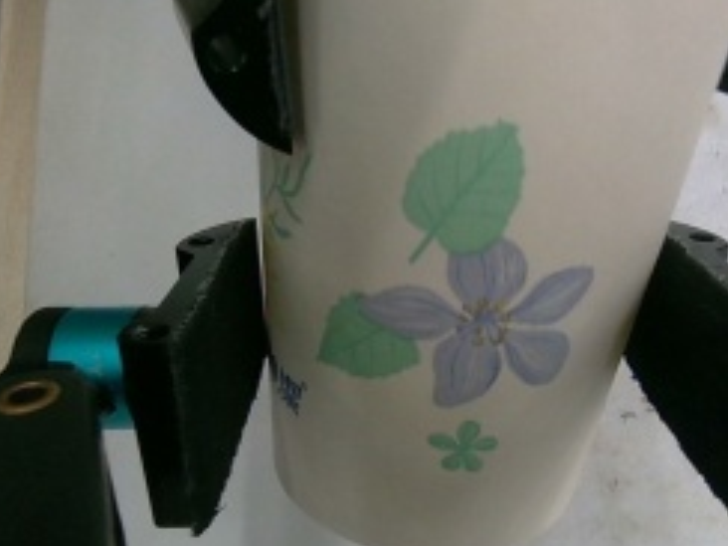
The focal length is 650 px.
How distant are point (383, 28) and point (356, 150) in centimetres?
1.3

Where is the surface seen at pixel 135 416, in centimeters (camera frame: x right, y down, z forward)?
(-2.5, 1.6, 7.1)

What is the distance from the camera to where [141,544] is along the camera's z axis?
0.145 metres

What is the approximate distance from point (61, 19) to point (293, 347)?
0.509ft

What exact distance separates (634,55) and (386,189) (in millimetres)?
29

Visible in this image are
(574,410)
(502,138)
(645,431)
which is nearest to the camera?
(502,138)

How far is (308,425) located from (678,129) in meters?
0.062

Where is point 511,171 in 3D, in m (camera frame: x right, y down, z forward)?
(0.016, -0.011, 0.071)

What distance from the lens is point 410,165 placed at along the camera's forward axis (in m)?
0.071

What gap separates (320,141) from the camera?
7.5cm

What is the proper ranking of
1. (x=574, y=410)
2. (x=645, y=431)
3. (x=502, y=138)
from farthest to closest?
(x=645, y=431)
(x=574, y=410)
(x=502, y=138)

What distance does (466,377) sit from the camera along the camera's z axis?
0.268 feet

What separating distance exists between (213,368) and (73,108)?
0.134m

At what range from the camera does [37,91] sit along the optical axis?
186mm

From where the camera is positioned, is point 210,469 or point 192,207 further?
point 192,207

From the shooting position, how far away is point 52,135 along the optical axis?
181 millimetres

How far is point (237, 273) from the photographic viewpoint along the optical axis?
9.1 cm

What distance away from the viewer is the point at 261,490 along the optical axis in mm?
153

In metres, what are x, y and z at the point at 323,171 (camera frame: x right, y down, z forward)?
(-0.005, -0.012, 0.076)

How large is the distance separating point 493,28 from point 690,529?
0.153 meters

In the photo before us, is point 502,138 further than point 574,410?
No

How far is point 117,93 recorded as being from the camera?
18.9 cm
